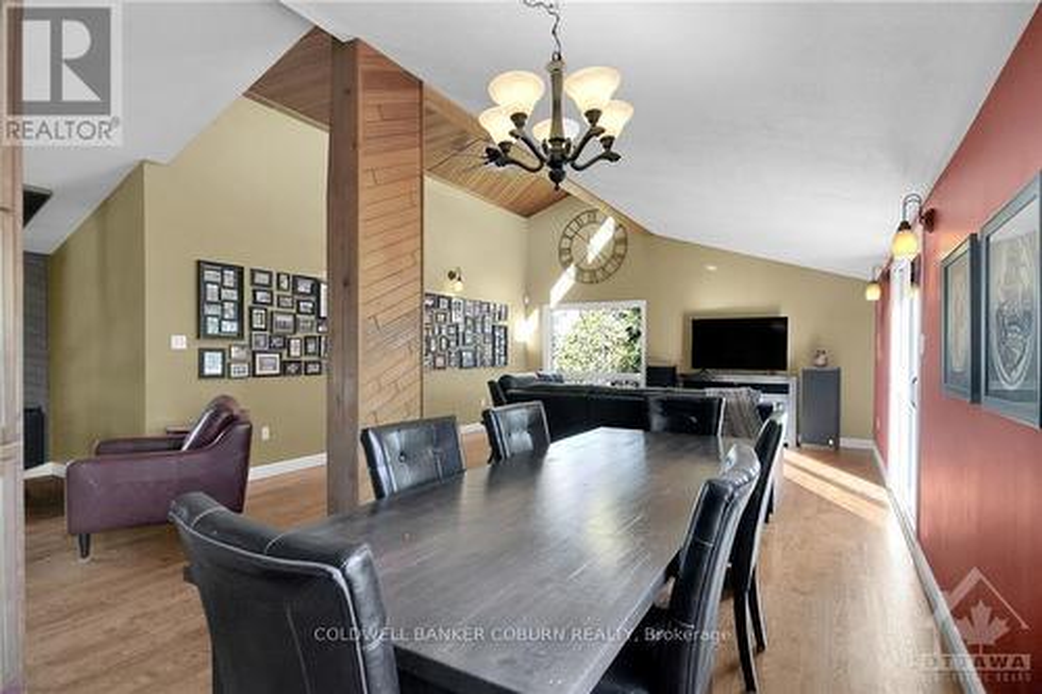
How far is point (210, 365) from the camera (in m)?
4.816
